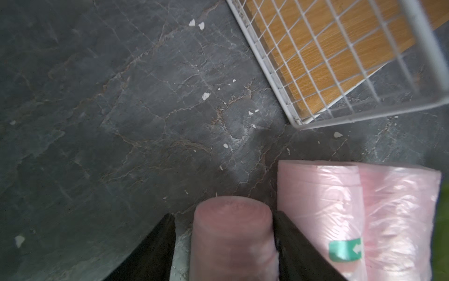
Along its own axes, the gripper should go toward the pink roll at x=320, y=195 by 53 millimetres to the right and 21 millimetres up.
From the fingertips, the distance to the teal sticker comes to 64 millimetres.
